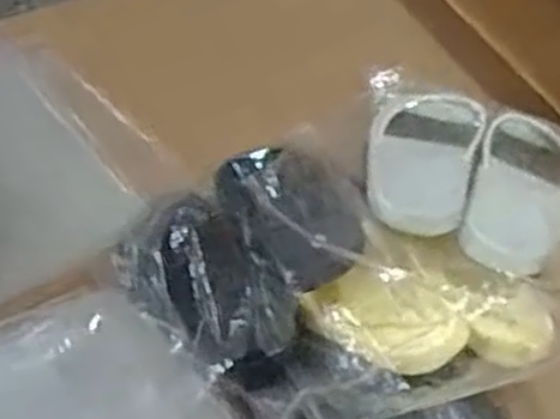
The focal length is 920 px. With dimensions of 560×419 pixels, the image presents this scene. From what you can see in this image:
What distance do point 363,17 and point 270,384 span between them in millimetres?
670

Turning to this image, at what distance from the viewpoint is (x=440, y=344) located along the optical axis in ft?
2.36

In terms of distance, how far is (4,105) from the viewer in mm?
1054

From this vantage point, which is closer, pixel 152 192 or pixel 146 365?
pixel 146 365

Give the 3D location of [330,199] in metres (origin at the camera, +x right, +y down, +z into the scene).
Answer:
(0.042, -0.008, 0.757)

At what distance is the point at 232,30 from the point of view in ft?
4.28

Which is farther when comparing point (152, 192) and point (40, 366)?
point (152, 192)

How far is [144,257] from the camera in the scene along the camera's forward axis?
0.83 m

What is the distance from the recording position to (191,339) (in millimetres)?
787

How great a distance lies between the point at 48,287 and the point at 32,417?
0.486 feet

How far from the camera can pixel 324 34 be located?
1.30m

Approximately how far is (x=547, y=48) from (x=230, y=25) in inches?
16.95

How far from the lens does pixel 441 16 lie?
123.1 centimetres

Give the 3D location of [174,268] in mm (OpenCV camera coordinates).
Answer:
(-93, 52, 811)

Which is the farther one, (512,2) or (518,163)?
(512,2)

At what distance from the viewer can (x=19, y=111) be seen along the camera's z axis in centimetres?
105.2

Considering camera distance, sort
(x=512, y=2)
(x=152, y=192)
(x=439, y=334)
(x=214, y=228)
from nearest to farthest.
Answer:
1. (x=439, y=334)
2. (x=214, y=228)
3. (x=152, y=192)
4. (x=512, y=2)

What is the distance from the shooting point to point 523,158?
86.6cm

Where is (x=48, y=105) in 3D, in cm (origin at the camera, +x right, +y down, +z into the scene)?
(-26.0, -11.6, 104.5)

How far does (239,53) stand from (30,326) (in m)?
0.61

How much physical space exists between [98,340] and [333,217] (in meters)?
0.25

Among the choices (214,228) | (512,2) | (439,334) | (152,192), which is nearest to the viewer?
(439,334)

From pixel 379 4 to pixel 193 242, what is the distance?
591mm
